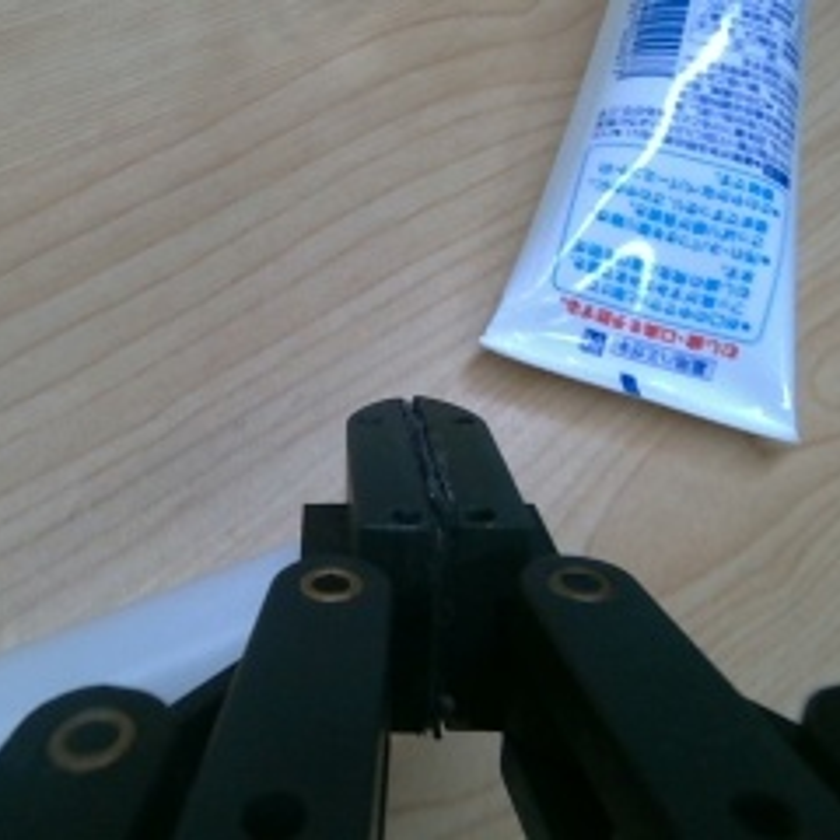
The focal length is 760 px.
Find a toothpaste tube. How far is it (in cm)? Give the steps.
Pixel: (645, 306)
Edges: (535, 216), (791, 220)
Size in the image = √((791 - 535)² + (220 - 216)²) = 256 px
Physical size ≈ 4.9 cm
Depth = focal length × physical size / size in the image = 760 × 4.9 / 256 = 14.5 cm
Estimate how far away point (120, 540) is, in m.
0.135
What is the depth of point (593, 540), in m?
0.140
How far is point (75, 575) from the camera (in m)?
0.132
